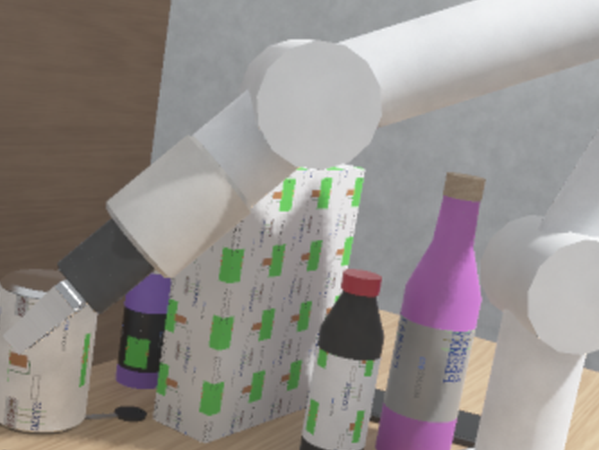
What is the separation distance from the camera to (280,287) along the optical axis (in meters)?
0.766

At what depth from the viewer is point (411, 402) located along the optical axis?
0.745 m

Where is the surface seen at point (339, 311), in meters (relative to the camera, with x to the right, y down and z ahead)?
(0.030, 0.065, 0.716)

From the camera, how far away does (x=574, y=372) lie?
2.112ft

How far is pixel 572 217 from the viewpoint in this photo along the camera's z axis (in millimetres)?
630

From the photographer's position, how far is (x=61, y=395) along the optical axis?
69.4 centimetres

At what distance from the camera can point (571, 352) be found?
622mm

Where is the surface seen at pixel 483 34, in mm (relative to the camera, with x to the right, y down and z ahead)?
(112, -116, 593)

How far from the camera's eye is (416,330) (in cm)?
73.9

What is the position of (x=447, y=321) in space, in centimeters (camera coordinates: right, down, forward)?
(11.3, 7.4, 73.2)

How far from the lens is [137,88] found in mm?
1355

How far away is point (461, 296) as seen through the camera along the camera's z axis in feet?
2.400

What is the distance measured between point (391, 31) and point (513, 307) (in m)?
0.197

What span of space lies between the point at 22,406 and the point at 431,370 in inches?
12.17
